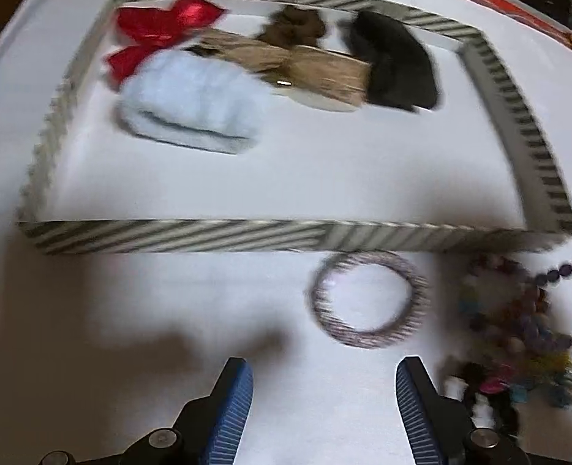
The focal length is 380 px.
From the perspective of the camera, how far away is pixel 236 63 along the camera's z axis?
230 millimetres

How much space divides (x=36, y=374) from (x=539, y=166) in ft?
1.150

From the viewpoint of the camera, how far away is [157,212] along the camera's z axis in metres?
0.197

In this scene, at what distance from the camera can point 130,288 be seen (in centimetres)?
17.7

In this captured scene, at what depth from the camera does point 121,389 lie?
155mm

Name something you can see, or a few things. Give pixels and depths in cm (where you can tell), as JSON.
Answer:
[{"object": "glossy red bow", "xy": [154, 34], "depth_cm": 23.4}, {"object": "counter", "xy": [142, 325], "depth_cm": 17.0}, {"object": "round bangle", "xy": [367, 301]}, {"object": "shallow rectangular tray", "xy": [277, 234], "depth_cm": 17.5}]

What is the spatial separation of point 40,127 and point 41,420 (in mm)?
185

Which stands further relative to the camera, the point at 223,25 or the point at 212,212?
the point at 223,25

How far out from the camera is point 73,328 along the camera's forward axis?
0.535ft

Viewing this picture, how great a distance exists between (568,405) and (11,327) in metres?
0.342

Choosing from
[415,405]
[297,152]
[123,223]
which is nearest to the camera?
[415,405]

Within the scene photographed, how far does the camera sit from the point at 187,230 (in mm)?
165

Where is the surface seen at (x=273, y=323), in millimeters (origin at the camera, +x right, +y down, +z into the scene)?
(-6, 44, 181)

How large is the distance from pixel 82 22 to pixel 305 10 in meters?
0.202

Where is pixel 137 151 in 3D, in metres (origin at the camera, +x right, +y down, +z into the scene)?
(-0.090, -0.050, 0.212)

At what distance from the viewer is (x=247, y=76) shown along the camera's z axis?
207mm

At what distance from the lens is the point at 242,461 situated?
14.9cm
